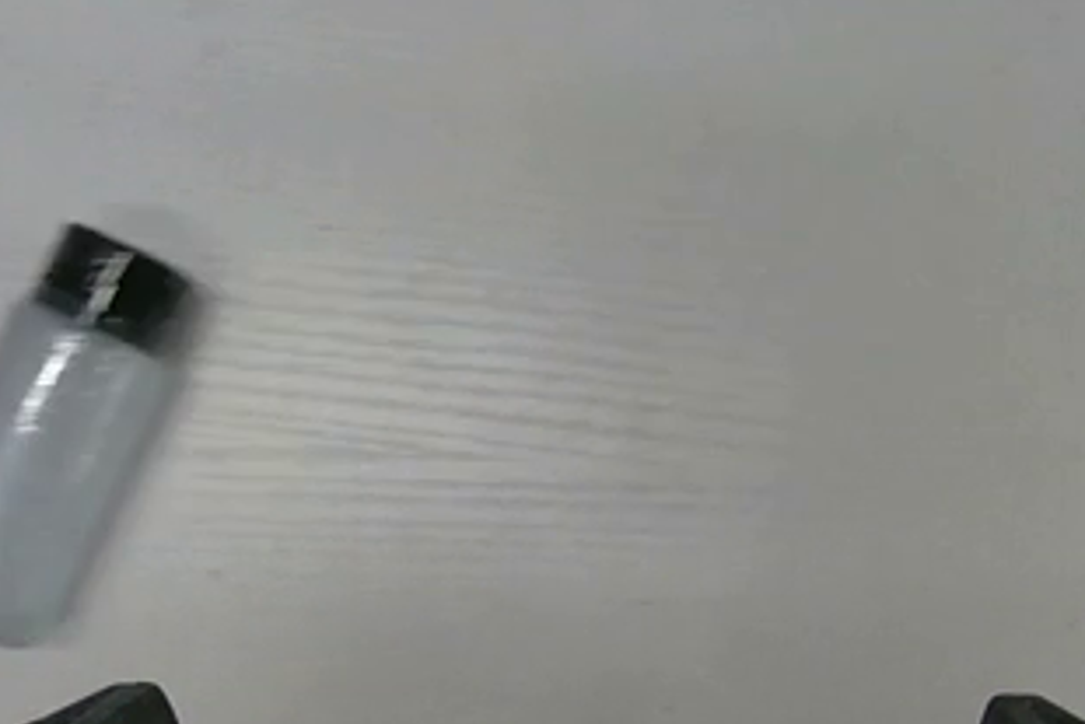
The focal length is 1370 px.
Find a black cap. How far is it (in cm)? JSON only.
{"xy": [106, 285], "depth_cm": 29.7}
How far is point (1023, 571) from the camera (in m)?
0.34
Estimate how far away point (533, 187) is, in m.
0.32
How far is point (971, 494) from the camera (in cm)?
33.8
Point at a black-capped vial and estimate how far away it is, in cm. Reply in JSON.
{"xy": [54, 435], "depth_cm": 30.4}
